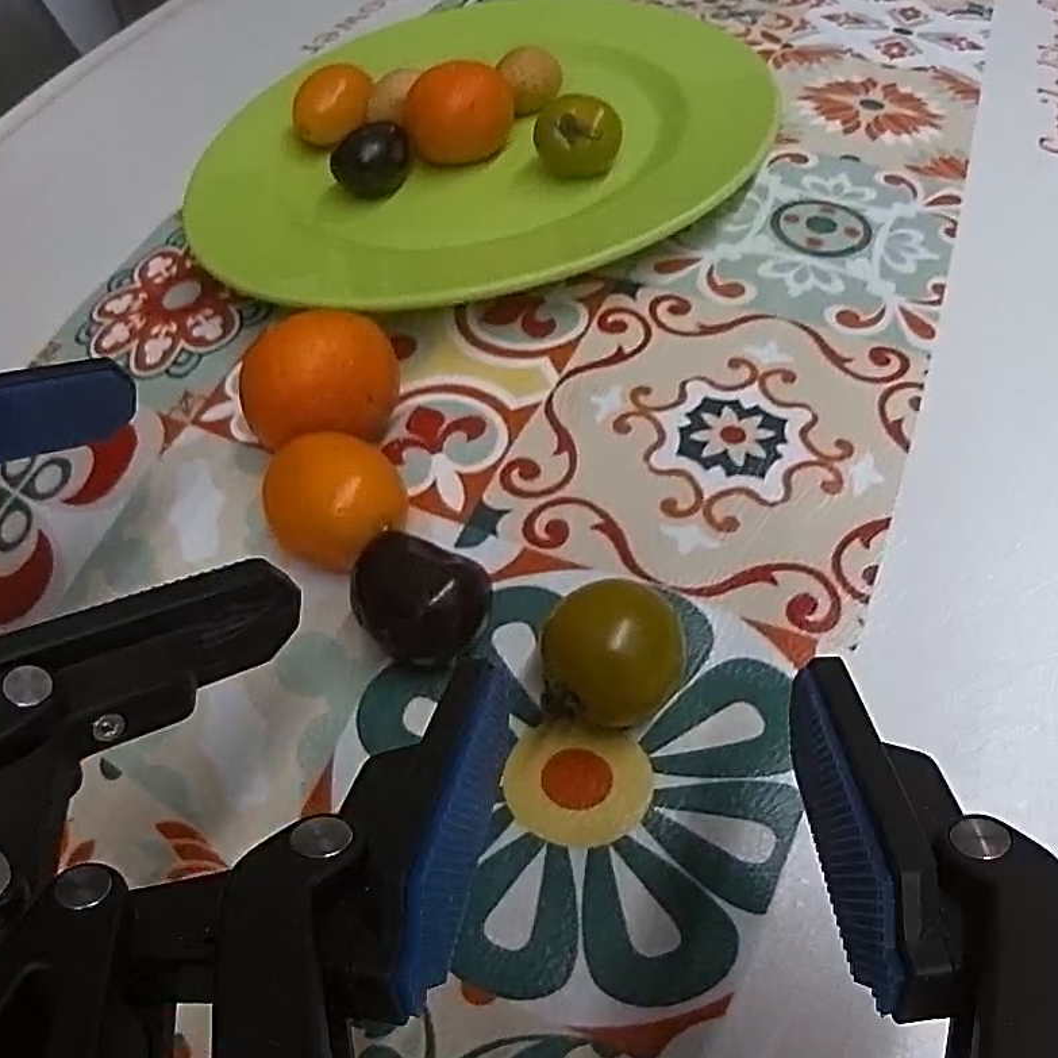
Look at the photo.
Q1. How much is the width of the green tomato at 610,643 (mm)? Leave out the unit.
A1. 26

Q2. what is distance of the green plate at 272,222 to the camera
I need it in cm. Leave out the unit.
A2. 25.6

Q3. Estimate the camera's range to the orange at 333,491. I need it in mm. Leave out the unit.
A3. 167

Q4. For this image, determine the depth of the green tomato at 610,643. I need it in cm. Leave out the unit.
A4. 14.5

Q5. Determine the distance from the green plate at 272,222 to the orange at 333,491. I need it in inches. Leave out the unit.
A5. 5.4

